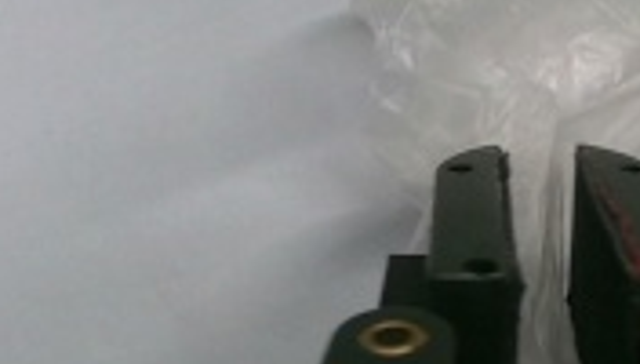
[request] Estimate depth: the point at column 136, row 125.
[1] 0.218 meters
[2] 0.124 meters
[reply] 2
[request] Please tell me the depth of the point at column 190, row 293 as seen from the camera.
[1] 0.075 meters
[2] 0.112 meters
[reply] 2
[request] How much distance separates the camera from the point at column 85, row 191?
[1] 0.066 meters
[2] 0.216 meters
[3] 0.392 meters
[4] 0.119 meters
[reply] 4
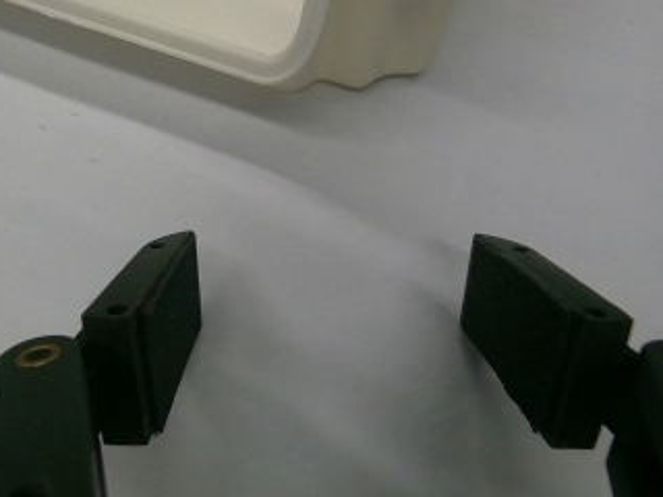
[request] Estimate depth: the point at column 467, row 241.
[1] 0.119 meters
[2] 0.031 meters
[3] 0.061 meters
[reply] 1
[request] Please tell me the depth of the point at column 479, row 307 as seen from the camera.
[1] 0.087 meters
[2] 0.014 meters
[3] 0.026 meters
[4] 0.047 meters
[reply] 1
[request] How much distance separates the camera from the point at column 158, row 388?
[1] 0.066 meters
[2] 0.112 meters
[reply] 1
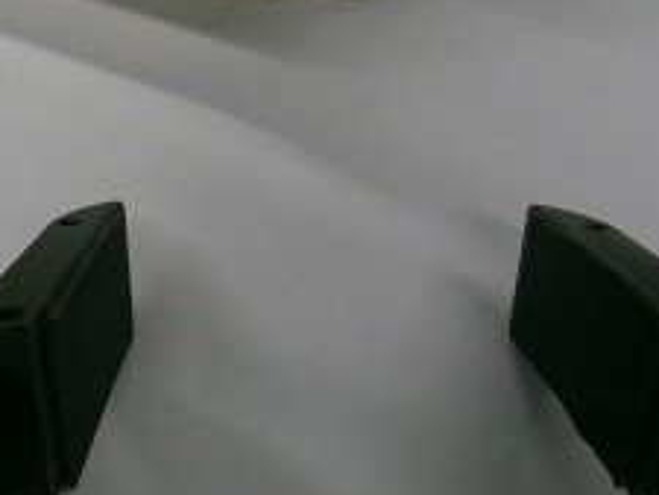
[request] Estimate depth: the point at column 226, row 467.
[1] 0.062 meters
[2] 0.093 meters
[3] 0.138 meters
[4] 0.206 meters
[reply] 2
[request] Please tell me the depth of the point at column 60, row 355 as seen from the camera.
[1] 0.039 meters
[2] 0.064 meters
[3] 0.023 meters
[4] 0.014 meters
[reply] 2
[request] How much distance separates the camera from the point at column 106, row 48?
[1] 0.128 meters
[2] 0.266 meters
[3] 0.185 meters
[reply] 1
